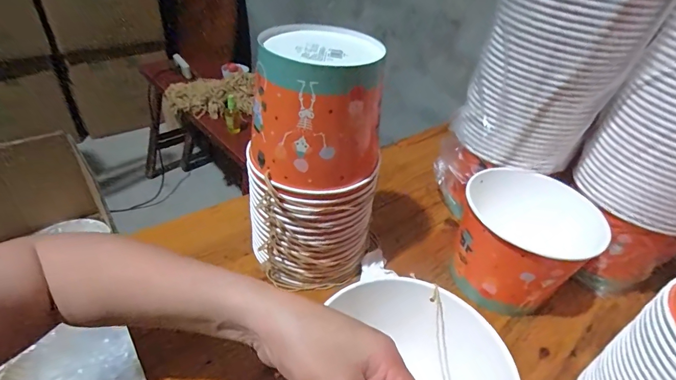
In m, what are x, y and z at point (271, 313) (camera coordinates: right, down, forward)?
(-0.042, 0.077, 0.230)

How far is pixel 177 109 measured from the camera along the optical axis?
1.23m

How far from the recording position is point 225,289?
245 millimetres

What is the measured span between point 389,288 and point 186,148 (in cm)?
159.7

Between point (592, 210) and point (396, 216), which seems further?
point (396, 216)

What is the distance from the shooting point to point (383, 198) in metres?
0.65

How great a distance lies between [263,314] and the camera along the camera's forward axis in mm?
230

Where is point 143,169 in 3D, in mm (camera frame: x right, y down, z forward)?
(-910, -94, 1714)

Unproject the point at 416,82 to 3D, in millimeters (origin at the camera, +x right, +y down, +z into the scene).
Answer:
(225, -307, 1052)

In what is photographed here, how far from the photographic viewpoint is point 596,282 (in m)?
0.51

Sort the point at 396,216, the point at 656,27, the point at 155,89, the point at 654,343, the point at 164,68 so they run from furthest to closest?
the point at 155,89, the point at 164,68, the point at 396,216, the point at 656,27, the point at 654,343

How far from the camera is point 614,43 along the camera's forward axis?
0.41 m

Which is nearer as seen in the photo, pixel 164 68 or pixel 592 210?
pixel 592 210

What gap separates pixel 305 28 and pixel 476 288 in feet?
1.26

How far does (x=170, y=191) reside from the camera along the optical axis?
1663 mm

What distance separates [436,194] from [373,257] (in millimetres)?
214

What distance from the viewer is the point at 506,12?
456 millimetres

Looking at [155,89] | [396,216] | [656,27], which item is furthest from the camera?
[155,89]

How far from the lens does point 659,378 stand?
325 millimetres

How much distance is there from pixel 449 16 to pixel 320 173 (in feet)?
2.66

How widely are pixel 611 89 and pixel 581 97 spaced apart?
0.099ft

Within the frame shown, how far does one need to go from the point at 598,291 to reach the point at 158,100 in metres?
1.73
